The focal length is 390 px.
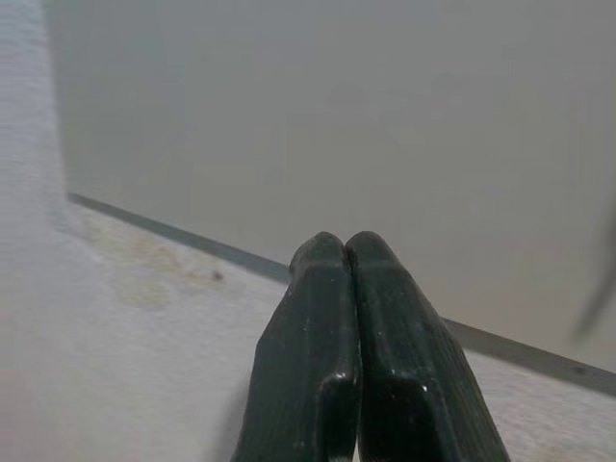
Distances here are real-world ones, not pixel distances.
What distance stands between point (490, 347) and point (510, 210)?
48mm

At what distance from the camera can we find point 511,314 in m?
0.12

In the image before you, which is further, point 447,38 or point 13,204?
point 13,204

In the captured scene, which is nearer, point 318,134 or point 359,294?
point 359,294

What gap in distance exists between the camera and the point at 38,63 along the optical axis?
15.8 cm

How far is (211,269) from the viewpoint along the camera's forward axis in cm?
16.1

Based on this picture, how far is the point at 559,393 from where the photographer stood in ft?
0.40

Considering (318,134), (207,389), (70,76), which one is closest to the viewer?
(318,134)

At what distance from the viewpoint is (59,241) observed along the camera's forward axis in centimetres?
19.4

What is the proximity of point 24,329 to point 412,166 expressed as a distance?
0.837ft

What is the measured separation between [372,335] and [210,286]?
4.48 inches

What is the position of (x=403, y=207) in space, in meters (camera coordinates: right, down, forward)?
(0.029, -0.006, 0.118)

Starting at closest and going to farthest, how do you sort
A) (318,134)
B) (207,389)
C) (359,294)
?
(359,294) < (318,134) < (207,389)

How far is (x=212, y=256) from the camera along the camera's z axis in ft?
0.52

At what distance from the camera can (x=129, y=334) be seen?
0.20 m

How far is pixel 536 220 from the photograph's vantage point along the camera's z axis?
0.11 m

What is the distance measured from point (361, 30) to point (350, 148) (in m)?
0.03

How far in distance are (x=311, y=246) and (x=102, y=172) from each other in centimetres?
11.8

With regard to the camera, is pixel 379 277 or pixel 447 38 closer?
pixel 379 277

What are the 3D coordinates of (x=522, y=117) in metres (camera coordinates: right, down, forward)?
(0.054, -0.028, 0.099)

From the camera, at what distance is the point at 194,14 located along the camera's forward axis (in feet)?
0.40

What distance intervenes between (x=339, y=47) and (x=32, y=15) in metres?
0.13

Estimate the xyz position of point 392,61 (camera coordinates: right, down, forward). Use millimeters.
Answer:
(23, -45, 106)
